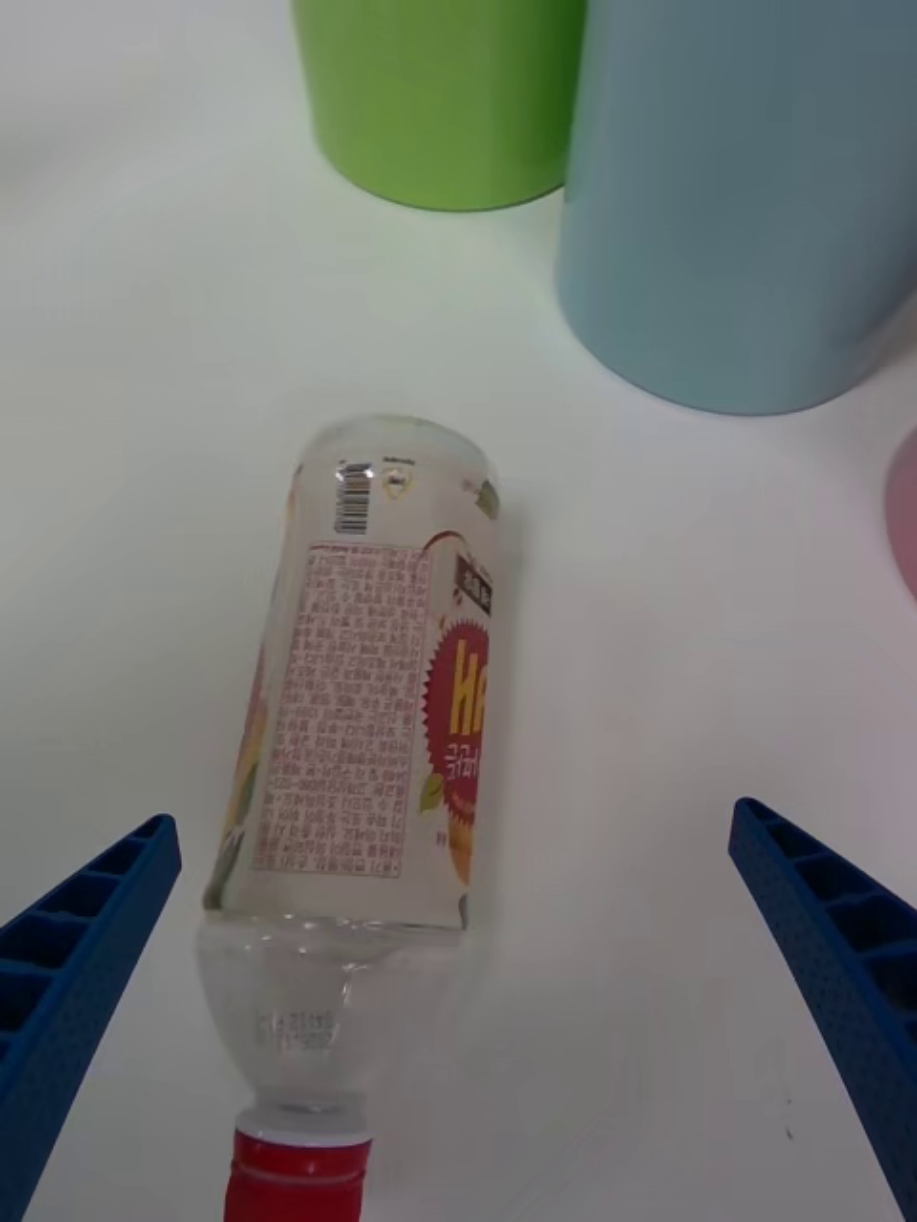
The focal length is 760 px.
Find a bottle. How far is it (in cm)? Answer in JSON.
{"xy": [335, 902], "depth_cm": 16.8}
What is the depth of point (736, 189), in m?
0.226
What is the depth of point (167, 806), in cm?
24.2
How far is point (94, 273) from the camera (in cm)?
34.1
